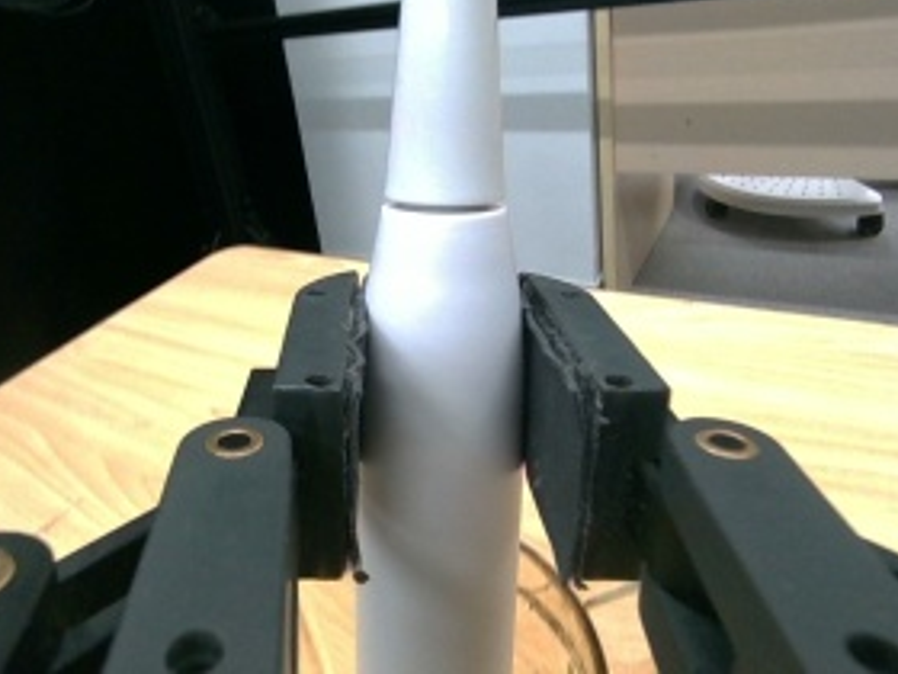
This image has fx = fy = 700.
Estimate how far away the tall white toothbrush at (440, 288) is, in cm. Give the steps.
Real size ≈ 2.1 cm
Opposite edges: (367, 287), (518, 290)
Size in the image = √((518 - 367)² + (290 - 287)²) = 151 px
Depth = focal length × real size / size in the image = 700 × 2.1 / 151 = 9.7 cm
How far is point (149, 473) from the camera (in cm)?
33.9
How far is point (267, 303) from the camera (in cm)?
48.2
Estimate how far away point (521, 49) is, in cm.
125.4
